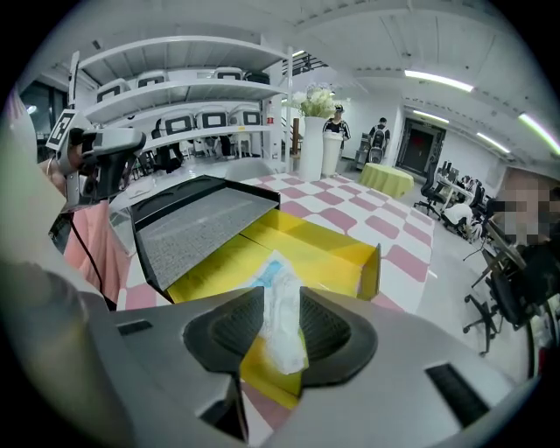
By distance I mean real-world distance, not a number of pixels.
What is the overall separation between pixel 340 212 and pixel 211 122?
4.659 ft

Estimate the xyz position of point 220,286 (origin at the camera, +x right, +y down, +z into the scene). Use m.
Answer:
(-0.080, 0.085, 0.158)

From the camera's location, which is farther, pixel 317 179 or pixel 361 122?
pixel 361 122

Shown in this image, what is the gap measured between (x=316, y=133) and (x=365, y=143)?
15.455ft

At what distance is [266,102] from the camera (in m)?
1.34

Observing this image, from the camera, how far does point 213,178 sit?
0.971 ft

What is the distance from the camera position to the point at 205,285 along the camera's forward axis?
155 millimetres

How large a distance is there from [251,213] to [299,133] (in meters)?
5.43

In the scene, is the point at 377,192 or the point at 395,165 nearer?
the point at 377,192

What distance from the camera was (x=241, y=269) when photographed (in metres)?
0.18

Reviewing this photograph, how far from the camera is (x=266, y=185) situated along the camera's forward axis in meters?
0.47

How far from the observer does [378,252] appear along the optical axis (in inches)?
5.75

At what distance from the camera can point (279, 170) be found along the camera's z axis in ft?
5.30

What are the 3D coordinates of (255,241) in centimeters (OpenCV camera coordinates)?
(-4.6, 3.2, 22.9)

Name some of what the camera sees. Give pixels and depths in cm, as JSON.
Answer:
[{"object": "open yellow box", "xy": [367, 259], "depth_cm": 17.4}]

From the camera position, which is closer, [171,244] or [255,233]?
[171,244]

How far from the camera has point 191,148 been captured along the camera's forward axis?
4.82m

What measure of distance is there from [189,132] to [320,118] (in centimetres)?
106.6
